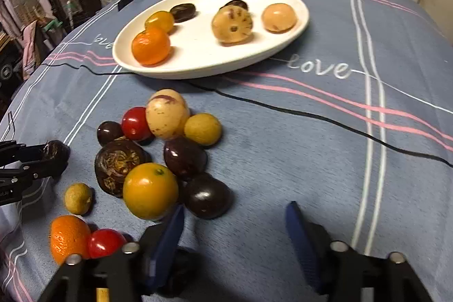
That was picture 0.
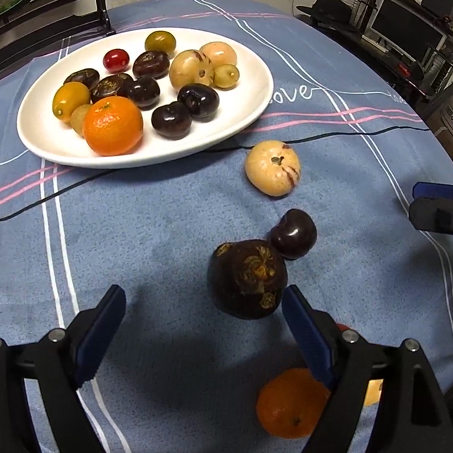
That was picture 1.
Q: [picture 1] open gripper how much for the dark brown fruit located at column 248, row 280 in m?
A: 0.046 metres
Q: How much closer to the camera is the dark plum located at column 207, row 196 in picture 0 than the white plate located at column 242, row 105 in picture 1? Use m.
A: 0.072 metres
